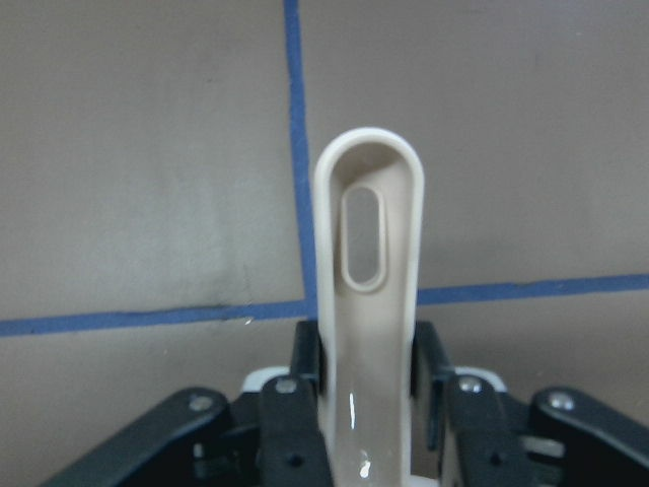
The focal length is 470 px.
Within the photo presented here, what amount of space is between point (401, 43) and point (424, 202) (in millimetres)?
107

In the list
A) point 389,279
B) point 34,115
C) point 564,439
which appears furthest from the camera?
point 34,115

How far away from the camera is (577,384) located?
27.3 cm

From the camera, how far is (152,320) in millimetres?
281

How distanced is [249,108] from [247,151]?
1.15 inches

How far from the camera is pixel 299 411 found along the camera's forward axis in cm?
9.8

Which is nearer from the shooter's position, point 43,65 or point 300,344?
point 300,344

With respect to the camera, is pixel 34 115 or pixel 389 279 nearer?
pixel 389 279

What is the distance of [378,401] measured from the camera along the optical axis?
162mm

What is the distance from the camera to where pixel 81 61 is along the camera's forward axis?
30.8 cm

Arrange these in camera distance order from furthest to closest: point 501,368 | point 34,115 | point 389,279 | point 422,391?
point 34,115 → point 501,368 → point 389,279 → point 422,391

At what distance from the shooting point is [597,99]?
29.7 cm

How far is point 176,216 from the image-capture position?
29.1 cm

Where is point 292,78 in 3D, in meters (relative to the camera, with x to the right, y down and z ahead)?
(-0.023, -0.105, 0.300)

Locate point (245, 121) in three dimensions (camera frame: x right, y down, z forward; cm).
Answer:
(-5.3, -7.7, 29.9)

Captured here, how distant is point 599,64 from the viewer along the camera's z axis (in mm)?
303

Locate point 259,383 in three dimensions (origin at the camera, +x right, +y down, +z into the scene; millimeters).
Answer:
(-18, 36, 118)

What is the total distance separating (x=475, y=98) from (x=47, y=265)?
0.286 meters

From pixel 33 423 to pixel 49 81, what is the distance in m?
0.215

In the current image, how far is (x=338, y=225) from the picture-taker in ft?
0.504

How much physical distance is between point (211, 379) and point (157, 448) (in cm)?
19.7

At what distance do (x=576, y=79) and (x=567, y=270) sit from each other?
0.124 metres
